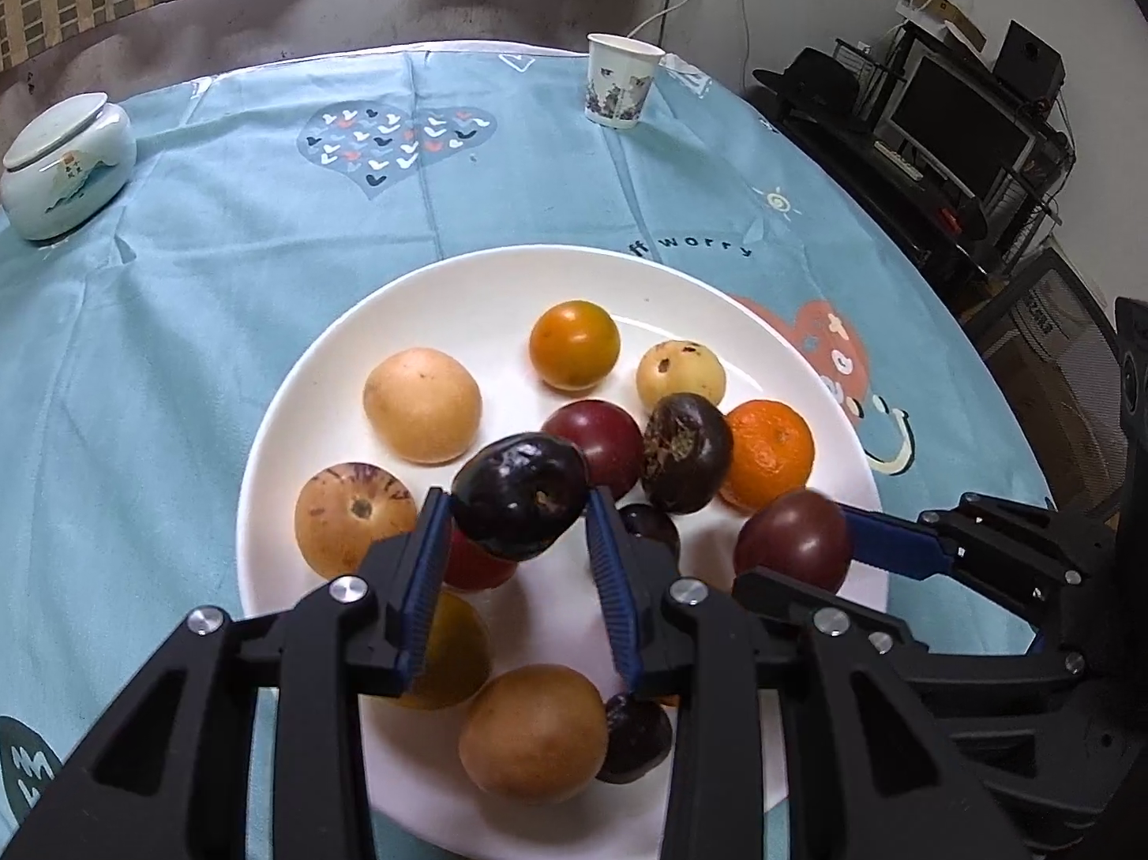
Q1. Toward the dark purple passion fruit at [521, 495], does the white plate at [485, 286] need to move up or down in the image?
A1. Down

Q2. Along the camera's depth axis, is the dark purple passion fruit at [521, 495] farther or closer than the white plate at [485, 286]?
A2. Closer

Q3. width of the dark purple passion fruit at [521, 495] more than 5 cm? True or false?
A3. False

